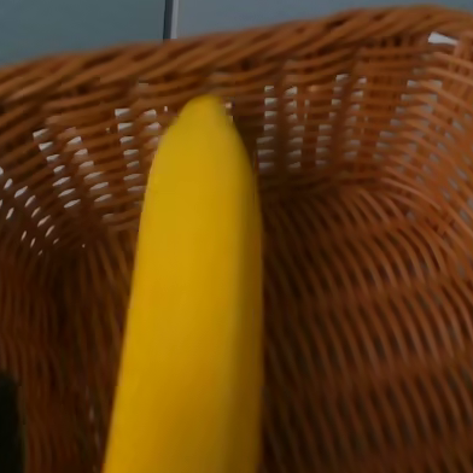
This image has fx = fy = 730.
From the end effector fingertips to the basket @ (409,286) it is 12 cm.
